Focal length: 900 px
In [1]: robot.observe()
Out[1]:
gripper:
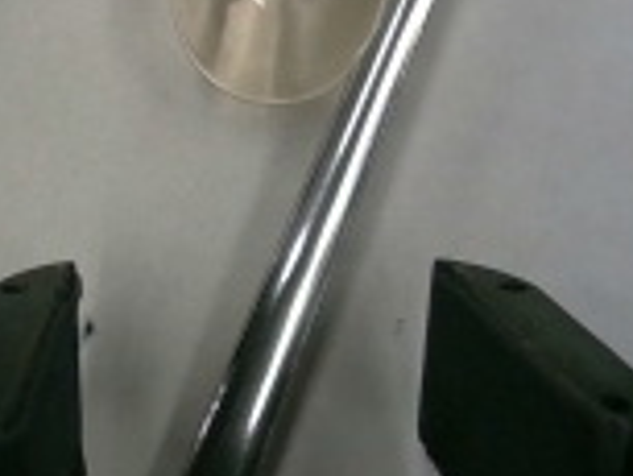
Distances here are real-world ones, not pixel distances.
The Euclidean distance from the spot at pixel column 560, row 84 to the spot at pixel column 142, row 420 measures 7.1 cm.
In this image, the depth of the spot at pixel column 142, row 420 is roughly 11.4 cm.
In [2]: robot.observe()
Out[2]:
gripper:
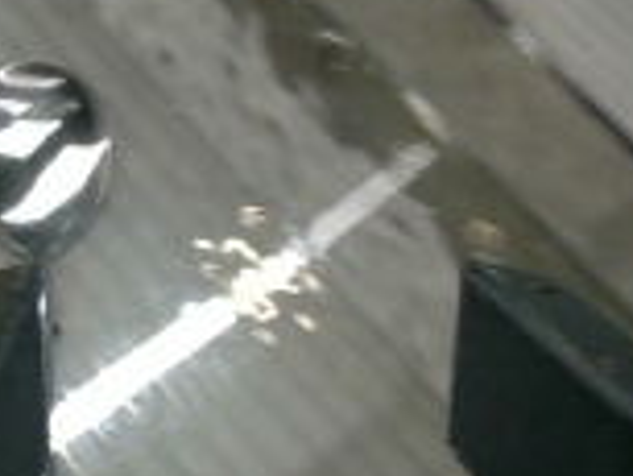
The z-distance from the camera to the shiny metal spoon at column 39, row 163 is 22.4 cm.
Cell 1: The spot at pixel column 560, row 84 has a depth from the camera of 12.7 cm.
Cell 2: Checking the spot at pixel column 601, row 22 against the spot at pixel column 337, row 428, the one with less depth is the spot at pixel column 337, row 428.
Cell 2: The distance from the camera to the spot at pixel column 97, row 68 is 26.9 cm.
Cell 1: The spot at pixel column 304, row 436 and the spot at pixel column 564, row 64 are 6.1 cm apart.
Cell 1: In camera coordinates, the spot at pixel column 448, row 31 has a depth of 12.6 cm.
